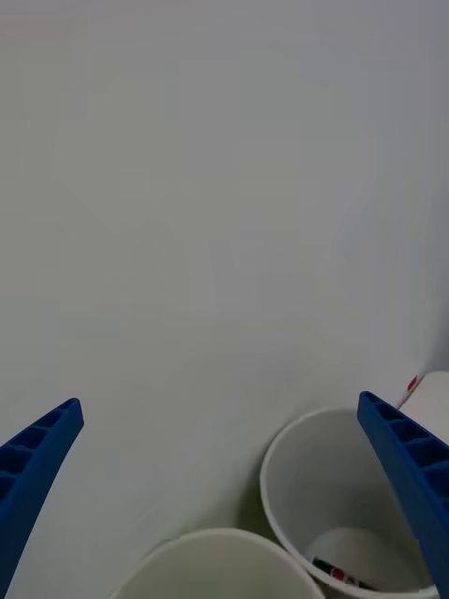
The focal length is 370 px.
1. Next, the distance between the surface at column 380, row 497 and the gray bin at column 308, row 488. Use cm.
distance from the surface at column 380, row 497 to the gray bin at column 308, row 488 is roughly 9.9 centimeters
2. Next, the distance between the surface at column 304, row 498 and the surface at column 381, row 121. Use cm.
distance from the surface at column 304, row 498 to the surface at column 381, row 121 is roughly 46.9 centimeters
3. Next, the distance between the surface at column 190, row 494 and the surface at column 198, row 157. Use cm.
distance from the surface at column 190, row 494 to the surface at column 198, row 157 is roughly 30.9 centimeters
4. Next, the distance between the surface at column 239, row 127 and the surface at column 108, row 191. Use cm.
distance from the surface at column 239, row 127 to the surface at column 108, row 191 is roughly 12.2 centimeters
5. How far is the surface at column 198, row 157 from where the picture was taken in cm?
The image puts the surface at column 198, row 157 at a depth of 26.9 centimeters.
6. From the camera's viewpoint, is the surface at column 239, row 127 closer in than the gray bin at column 308, row 488?
yes
